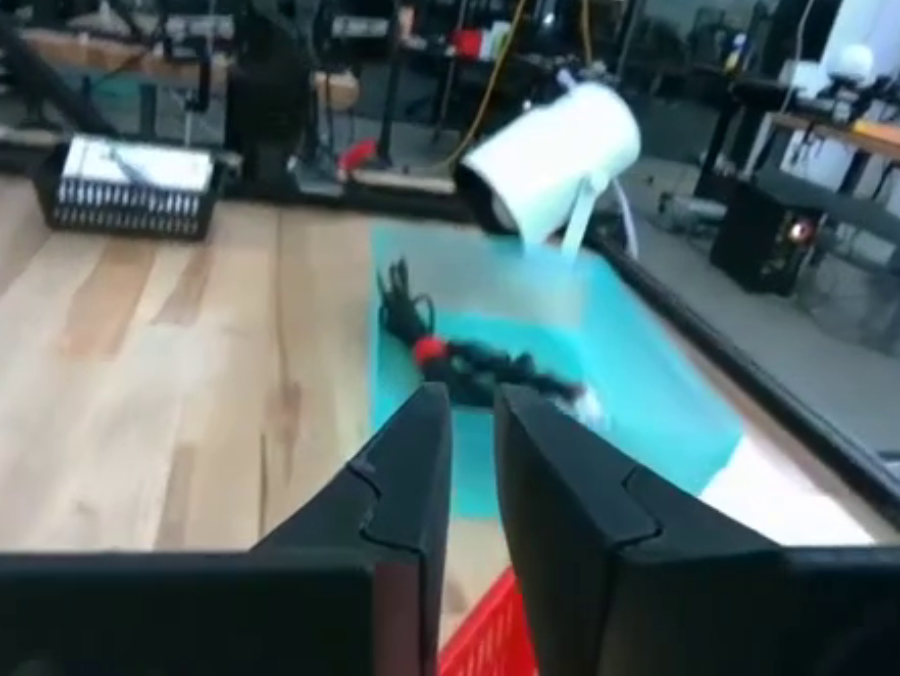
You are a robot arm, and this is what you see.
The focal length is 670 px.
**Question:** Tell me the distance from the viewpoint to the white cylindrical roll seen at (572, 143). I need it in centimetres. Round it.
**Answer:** roughly 59 cm

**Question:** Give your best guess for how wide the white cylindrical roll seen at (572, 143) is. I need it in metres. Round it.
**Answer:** roughly 0.09 m

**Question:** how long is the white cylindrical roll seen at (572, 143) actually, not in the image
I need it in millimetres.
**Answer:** roughly 170 mm

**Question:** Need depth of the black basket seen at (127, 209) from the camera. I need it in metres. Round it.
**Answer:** roughly 0.55 m

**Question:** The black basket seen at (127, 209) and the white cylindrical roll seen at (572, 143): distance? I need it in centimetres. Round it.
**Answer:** roughly 39 cm

